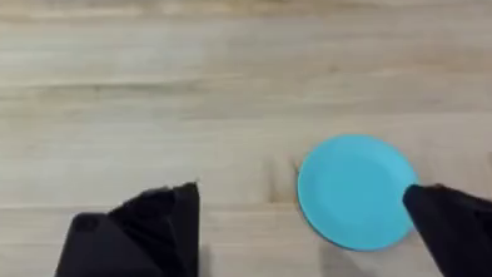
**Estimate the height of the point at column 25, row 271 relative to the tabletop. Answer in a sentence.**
Relative to the tabletop, the height of the point at column 25, row 271 is 0.0cm.

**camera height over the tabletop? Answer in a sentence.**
The camera is 43.2cm above the tabletop.

